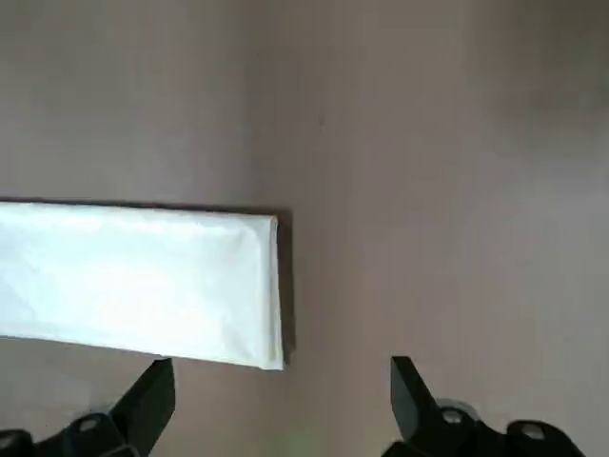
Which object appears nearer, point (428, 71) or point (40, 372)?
point (428, 71)

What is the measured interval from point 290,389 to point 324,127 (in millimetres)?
387

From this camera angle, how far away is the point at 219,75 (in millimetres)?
407

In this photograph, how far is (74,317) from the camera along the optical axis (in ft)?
1.898

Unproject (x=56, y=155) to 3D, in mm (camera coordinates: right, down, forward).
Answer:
(-332, -99, 487)

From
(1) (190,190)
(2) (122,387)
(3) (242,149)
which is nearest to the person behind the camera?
(3) (242,149)

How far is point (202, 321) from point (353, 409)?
0.848 ft

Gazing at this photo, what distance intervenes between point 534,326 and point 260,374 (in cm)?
37.8

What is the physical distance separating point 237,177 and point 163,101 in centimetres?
12.3

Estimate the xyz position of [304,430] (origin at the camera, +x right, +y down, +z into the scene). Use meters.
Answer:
(-0.001, 0.317, 0.578)

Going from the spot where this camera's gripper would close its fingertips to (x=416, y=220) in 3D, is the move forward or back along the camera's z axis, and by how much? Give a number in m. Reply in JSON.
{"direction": "forward", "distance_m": 0.267}

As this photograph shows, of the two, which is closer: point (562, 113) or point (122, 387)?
point (562, 113)

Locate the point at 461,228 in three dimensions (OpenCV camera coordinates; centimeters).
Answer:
(17.6, -0.1, 41.6)

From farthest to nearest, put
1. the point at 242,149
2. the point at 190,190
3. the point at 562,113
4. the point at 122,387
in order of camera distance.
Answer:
1. the point at 122,387
2. the point at 190,190
3. the point at 242,149
4. the point at 562,113

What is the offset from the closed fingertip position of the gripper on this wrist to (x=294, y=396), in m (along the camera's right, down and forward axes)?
(-0.009, 0.198, 0.403)

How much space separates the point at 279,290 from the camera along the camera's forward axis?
49.6cm

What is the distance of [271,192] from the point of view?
44.7 cm

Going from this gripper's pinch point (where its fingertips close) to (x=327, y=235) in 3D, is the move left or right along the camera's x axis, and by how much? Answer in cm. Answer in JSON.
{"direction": "right", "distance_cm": 3.6}

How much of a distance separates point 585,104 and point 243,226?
37.4 centimetres

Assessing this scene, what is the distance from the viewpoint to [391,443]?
552mm

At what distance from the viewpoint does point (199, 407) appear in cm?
60.8

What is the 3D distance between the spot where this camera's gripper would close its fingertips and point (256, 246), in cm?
30.3

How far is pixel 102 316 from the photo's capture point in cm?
56.7

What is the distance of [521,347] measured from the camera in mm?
454

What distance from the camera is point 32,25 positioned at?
16.86 inches

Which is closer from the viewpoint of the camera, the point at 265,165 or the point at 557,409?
the point at 265,165

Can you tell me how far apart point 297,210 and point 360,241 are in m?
0.085
